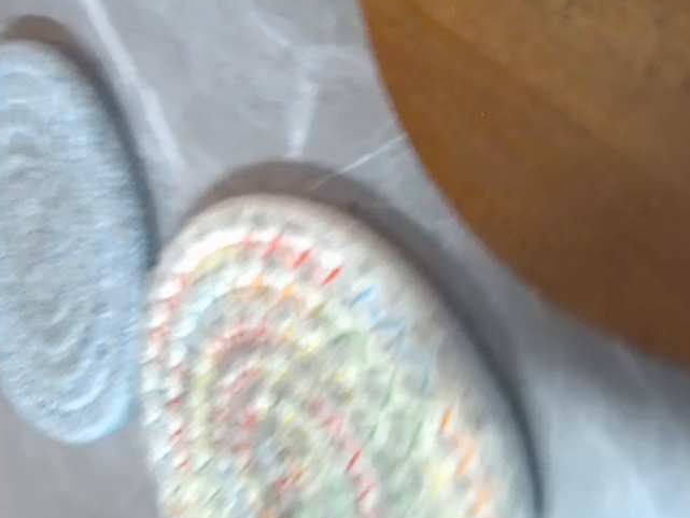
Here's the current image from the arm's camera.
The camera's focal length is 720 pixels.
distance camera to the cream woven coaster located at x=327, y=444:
5.5 inches
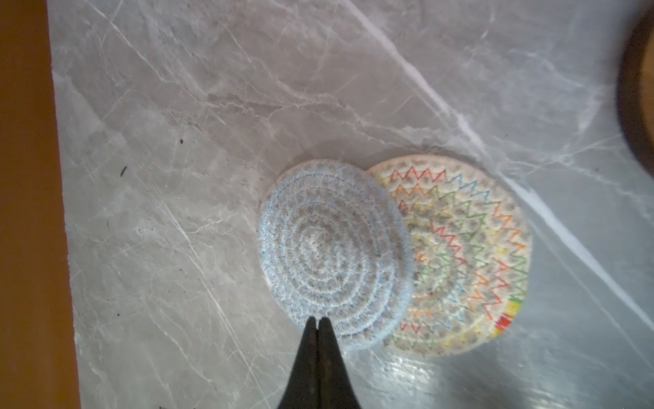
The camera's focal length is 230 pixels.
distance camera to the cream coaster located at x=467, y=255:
4.7 inches
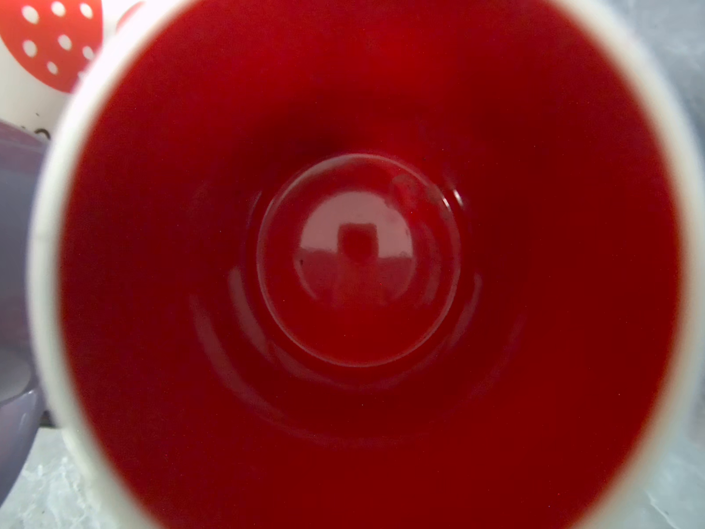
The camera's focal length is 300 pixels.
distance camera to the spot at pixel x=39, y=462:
5.3 inches
